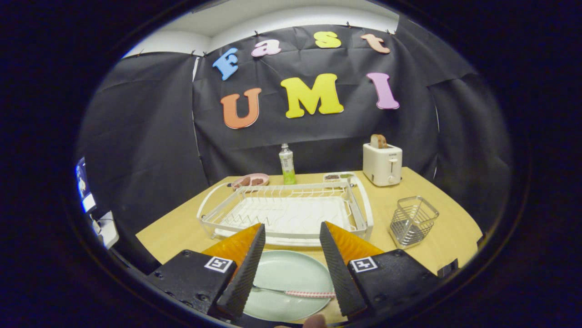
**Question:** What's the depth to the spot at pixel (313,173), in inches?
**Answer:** about 36.7 in

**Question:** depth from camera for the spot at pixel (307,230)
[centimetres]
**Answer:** about 33.4 cm

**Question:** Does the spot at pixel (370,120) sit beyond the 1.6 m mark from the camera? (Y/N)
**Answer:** N

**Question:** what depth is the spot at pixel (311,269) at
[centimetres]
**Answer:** about 19.9 cm

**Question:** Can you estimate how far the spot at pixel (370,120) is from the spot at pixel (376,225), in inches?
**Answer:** about 28.7 in

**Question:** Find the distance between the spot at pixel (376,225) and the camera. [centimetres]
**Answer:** about 31.3 cm

